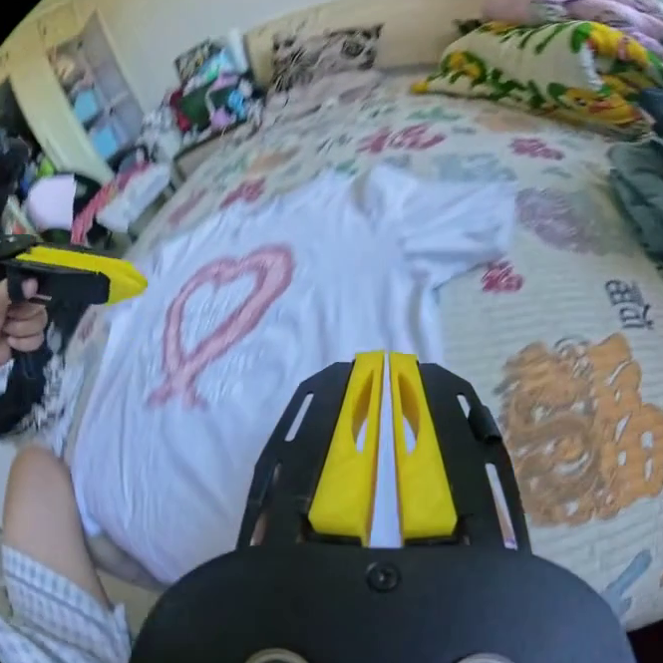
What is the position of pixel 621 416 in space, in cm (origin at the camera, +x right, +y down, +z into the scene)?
(29.2, 8.0, 17.6)

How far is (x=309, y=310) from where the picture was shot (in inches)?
15.42

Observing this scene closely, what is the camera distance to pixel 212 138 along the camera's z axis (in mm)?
1662

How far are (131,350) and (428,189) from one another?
0.679 metres

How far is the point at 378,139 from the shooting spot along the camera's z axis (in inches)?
27.74

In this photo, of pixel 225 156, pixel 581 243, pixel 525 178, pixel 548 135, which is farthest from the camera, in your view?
pixel 225 156

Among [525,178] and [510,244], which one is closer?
[510,244]

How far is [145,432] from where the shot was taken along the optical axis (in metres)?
0.391

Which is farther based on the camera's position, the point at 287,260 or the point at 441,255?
the point at 287,260

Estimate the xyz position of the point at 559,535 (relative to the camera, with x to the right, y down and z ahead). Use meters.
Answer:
(0.192, 0.176, 0.147)

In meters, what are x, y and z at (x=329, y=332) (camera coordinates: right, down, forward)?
(-0.003, 0.001, 0.357)

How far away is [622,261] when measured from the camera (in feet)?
0.877

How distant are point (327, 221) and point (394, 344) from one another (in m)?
0.297

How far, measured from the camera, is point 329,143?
79.6cm

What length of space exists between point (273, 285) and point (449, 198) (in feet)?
1.100

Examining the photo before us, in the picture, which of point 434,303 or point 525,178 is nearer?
point 434,303

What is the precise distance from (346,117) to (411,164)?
662 mm

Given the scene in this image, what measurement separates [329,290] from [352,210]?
19.6cm

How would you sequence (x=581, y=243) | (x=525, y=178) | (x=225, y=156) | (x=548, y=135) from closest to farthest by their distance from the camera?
(x=581, y=243), (x=525, y=178), (x=548, y=135), (x=225, y=156)

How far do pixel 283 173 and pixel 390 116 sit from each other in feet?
1.533

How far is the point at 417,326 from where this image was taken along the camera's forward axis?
319 millimetres

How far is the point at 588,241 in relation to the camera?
30.5 centimetres

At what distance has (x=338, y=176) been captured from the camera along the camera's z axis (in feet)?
1.993
